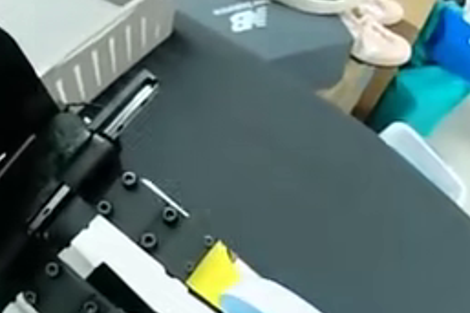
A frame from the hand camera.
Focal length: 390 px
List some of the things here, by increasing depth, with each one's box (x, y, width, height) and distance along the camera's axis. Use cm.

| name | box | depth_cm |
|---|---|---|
| pink shoe | [342, 5, 69, 63] | 69.5 |
| white plastic bin | [380, 123, 86, 84] | 104.2 |

